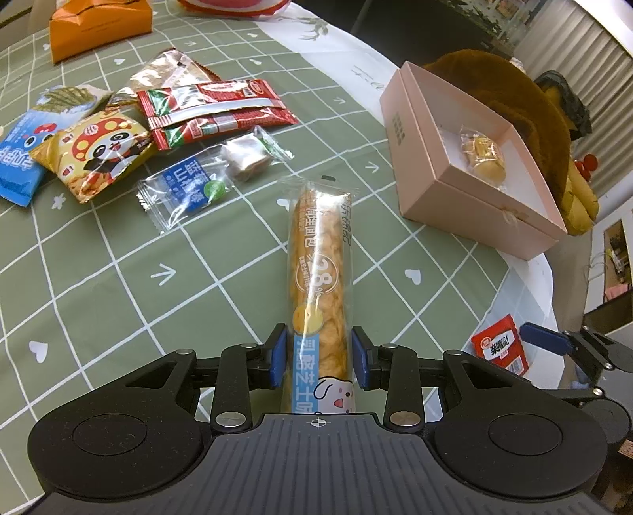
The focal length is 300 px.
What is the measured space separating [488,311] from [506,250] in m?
0.091

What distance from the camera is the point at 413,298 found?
0.701ft

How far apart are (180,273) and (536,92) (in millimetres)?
829

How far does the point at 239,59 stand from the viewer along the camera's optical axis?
29.4 cm

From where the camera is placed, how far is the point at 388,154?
286 millimetres

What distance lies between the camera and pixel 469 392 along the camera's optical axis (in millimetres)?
65

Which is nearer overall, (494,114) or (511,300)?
(511,300)

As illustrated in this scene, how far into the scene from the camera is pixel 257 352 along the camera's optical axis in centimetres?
10.0

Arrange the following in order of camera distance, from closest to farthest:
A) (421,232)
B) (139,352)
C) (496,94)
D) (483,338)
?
(139,352) → (483,338) → (421,232) → (496,94)

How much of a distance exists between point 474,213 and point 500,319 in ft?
0.339

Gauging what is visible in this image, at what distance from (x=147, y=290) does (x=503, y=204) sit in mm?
280

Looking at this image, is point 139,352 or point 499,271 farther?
point 499,271

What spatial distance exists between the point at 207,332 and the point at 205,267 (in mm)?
40

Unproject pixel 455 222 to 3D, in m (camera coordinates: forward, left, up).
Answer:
(0.248, -0.126, 0.036)

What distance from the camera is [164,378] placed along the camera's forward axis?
78 millimetres

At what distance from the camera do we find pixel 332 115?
28.8cm

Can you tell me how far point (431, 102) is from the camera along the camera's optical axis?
0.327 metres

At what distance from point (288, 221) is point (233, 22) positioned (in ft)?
1.305

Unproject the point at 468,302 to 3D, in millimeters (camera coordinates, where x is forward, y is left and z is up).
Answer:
(231, -131, -36)

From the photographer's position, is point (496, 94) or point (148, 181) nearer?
point (148, 181)

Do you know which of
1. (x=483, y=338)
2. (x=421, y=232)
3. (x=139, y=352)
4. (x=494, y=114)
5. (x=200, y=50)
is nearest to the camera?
(x=139, y=352)

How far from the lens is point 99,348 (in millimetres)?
129

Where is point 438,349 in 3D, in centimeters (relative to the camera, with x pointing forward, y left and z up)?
(20.2, -9.2, -6.6)
